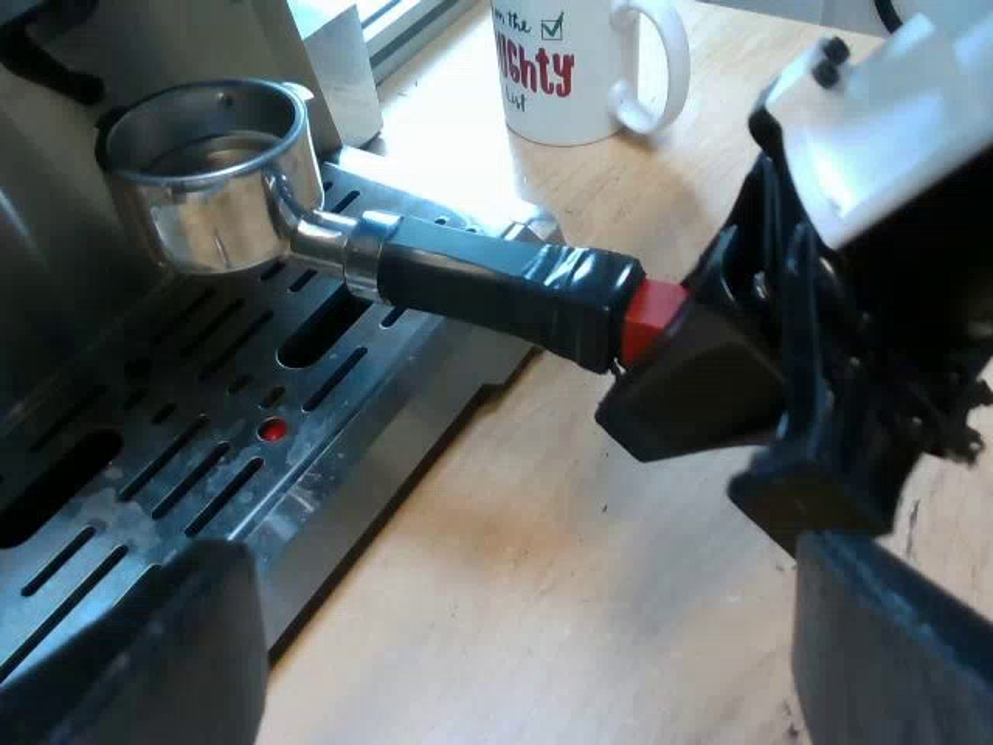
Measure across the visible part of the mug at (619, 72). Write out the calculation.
True size ≈ 10.6 cm
Edges: (500, 72), (688, 72)
Size in pixels = 688 − 500 = 188 px
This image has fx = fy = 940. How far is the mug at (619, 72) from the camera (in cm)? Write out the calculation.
Distance = focal length × true size / size in pixels = 940 × 10.6 / 188 = 53.0 cm
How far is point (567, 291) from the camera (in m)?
0.246
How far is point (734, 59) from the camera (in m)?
0.589
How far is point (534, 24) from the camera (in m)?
0.489
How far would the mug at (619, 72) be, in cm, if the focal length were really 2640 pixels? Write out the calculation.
Distance = focal length × true size / size in pixels = 2640 × 10.6 / 188 = 148.9 cm
